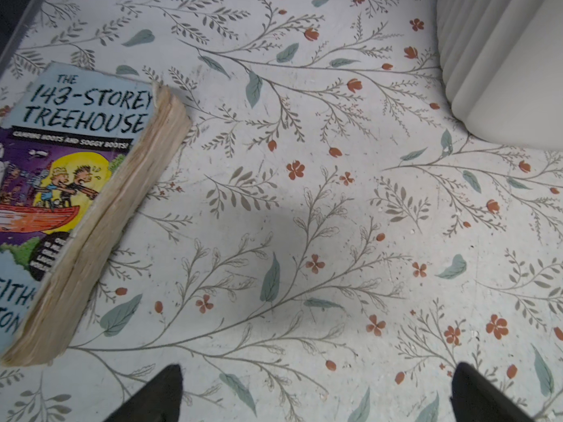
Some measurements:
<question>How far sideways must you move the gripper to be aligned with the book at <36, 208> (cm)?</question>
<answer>left by 19.4</answer>
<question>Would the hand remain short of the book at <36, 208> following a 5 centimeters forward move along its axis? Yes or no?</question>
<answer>Yes</answer>
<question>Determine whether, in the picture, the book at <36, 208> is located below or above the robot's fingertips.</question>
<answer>Above</answer>
